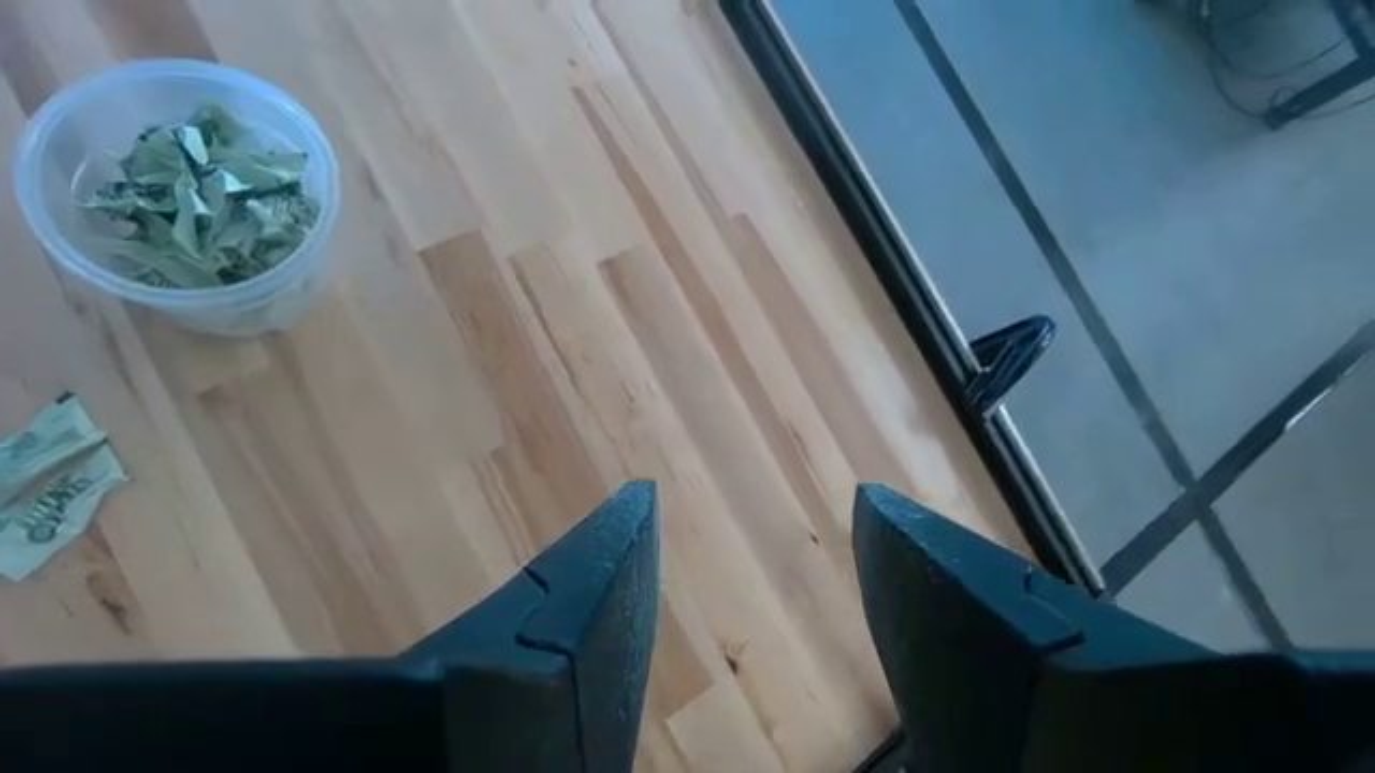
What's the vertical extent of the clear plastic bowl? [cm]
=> It stands 8.4 cm high.
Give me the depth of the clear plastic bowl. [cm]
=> Roughly 27.0 cm from the viewpoint.
